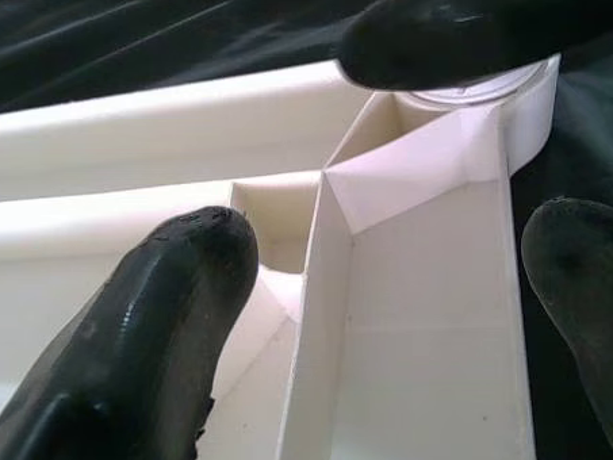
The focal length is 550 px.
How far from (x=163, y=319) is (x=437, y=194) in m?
0.139

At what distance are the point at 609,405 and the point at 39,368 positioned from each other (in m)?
0.074

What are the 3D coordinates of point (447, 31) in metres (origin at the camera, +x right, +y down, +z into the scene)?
(0.030, -0.043, 0.115)

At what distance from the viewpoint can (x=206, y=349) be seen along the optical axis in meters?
0.079

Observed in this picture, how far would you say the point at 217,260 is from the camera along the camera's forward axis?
0.084 m

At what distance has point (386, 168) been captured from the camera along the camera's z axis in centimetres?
17.8

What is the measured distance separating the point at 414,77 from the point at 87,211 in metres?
0.133

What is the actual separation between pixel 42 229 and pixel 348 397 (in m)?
0.138

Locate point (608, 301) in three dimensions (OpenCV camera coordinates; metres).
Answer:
(0.041, 0.010, 0.073)

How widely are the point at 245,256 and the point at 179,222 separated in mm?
13

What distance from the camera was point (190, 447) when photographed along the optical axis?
0.076 meters

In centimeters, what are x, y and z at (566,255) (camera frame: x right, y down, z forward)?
(4.1, 0.4, 8.5)

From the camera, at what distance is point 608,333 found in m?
0.073

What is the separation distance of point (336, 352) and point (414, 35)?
3.59 inches

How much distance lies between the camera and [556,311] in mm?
91

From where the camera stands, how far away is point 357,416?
0.151 meters

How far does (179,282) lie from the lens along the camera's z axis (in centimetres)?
7.3

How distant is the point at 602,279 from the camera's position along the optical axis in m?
0.074
